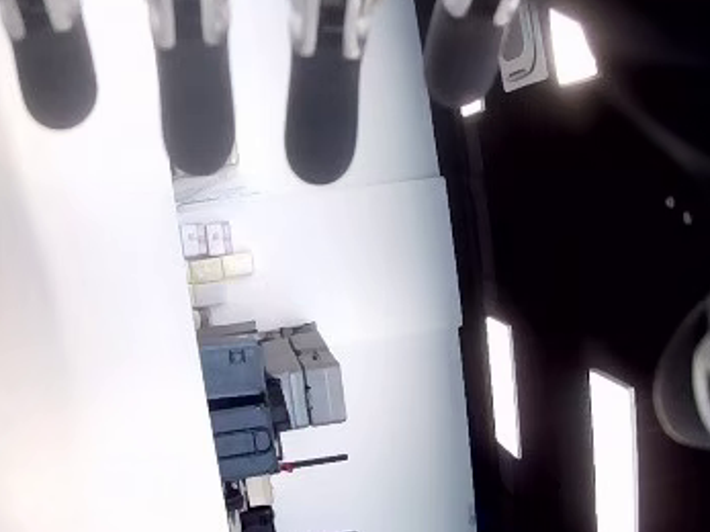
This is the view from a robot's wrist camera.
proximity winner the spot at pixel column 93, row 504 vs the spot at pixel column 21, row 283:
the spot at pixel column 21, row 283
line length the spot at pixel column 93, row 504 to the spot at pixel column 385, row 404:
4.03 m
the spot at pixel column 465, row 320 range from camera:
4.18 m
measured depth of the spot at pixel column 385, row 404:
4.14 m
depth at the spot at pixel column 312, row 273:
3.97 m
